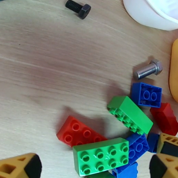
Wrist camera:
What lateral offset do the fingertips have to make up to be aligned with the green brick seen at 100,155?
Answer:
4 mm to the right
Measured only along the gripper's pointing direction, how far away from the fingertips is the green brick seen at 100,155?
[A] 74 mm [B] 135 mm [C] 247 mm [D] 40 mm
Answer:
[D] 40 mm
